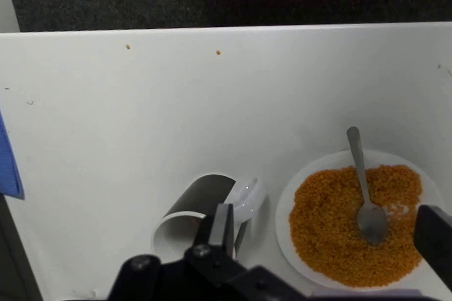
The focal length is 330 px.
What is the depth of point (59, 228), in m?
0.477
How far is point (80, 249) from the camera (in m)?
0.486
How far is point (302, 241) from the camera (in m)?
0.413
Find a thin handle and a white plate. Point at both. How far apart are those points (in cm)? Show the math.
Thin handle: pixel (352, 132), depth ≈ 36.0 cm
White plate: pixel (338, 160), depth ≈ 36.9 cm
Offset across the image ≈ 3.2 cm
Depth offset = 36.9 − 36.0 = 0.9 cm
Distance = √(offset across the image² + depth offset²) = √(3.2² + 0.9²) = 3.3 cm
